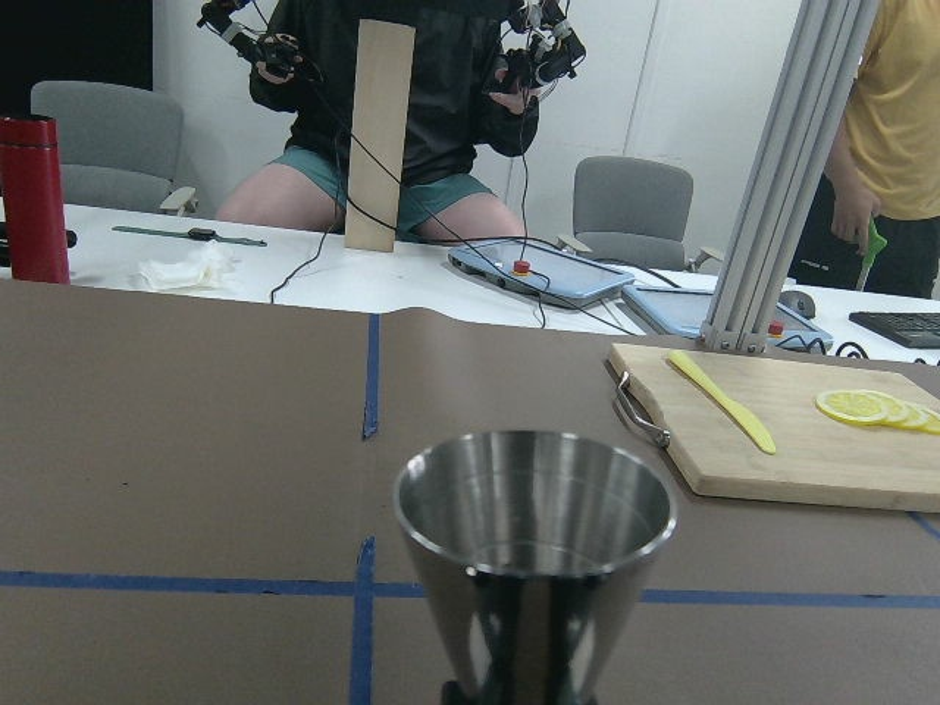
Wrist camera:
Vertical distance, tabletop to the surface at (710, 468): 18 mm
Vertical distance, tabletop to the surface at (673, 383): 16 mm
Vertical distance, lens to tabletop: 269 mm
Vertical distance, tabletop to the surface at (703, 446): 17 mm
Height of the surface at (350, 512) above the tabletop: 0 mm
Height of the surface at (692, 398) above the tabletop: 16 mm
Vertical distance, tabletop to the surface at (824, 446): 16 mm
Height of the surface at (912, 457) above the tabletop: 15 mm
